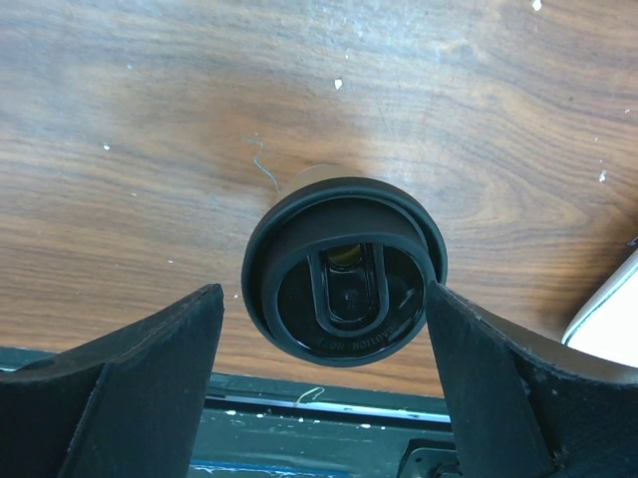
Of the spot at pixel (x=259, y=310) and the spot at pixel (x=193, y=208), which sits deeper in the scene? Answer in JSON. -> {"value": "spot at pixel (x=193, y=208)"}
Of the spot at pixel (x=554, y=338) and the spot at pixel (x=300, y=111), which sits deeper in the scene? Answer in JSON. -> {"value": "spot at pixel (x=554, y=338)"}
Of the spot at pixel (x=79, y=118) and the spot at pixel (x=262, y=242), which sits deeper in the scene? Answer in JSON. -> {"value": "spot at pixel (x=79, y=118)"}
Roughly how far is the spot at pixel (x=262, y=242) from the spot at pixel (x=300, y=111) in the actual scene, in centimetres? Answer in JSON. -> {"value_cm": 10.3}
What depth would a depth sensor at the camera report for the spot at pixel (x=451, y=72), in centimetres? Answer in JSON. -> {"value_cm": 22.4}
